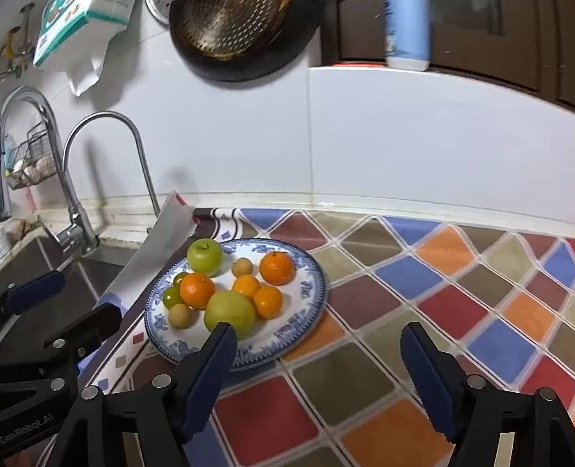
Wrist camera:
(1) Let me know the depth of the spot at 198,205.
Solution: I'd estimate 46 cm.
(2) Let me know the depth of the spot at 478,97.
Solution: I'd estimate 26 cm.
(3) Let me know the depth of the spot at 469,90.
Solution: I'd estimate 26 cm.
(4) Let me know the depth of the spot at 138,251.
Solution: I'd estimate 35 cm.
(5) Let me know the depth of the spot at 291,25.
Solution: I'd estimate 26 cm.
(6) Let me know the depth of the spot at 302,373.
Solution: I'd estimate 22 cm.
